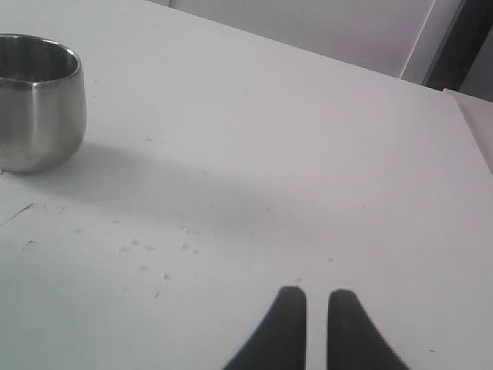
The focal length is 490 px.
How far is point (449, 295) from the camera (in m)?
0.40
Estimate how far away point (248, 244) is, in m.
0.38
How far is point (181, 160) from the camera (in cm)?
44.0
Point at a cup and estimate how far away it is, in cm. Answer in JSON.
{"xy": [38, 104], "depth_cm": 31.9}
